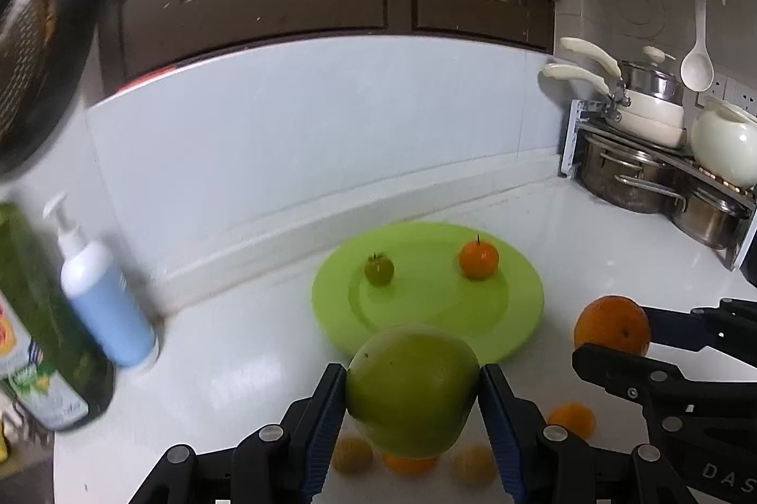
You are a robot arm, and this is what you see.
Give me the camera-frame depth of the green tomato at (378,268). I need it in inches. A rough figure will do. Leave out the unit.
13
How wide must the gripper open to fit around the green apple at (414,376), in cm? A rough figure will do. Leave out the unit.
4
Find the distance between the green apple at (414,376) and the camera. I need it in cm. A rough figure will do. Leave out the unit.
10
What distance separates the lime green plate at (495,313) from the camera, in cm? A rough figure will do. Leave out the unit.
30
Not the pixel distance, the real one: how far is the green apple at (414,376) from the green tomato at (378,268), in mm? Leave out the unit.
232
